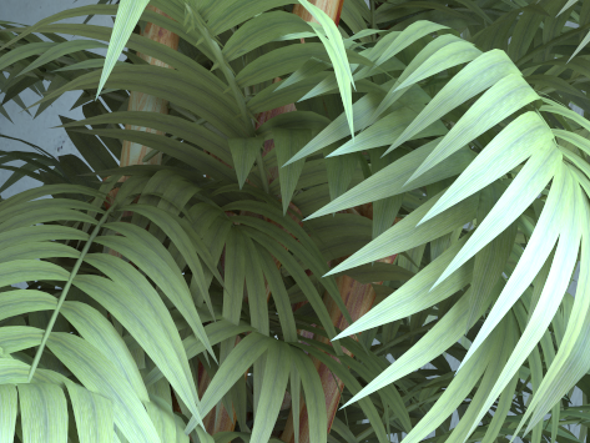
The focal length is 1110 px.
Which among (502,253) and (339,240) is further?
(339,240)

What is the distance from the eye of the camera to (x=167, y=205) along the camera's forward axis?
0.53m

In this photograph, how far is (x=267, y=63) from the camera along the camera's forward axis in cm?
48

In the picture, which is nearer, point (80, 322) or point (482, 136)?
point (80, 322)

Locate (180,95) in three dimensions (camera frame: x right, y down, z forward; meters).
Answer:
(-0.05, -0.06, 0.54)

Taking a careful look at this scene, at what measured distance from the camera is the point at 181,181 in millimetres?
553

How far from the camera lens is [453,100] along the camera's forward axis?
0.39 meters

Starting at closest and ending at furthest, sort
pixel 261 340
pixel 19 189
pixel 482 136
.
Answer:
pixel 261 340
pixel 482 136
pixel 19 189

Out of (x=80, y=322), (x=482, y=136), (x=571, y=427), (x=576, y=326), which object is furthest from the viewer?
(x=571, y=427)

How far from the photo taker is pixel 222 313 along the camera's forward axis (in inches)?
19.0

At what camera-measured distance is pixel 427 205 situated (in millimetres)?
408

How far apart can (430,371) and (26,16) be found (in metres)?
1.72

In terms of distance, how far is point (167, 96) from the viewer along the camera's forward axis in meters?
0.54

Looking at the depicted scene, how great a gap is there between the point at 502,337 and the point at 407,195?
0.11 meters

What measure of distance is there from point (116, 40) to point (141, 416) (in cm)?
12

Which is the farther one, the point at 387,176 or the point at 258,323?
the point at 258,323

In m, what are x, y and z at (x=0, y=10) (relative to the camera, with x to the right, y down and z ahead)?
(-0.58, -0.41, 2.26)

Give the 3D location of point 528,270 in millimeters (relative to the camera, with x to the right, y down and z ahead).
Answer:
(74, 15, 349)

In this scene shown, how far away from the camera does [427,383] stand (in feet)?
2.15

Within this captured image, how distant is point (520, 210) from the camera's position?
1.17ft

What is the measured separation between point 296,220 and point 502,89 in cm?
21

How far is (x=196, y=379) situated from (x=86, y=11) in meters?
0.16

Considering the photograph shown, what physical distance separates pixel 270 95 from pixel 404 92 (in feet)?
0.23
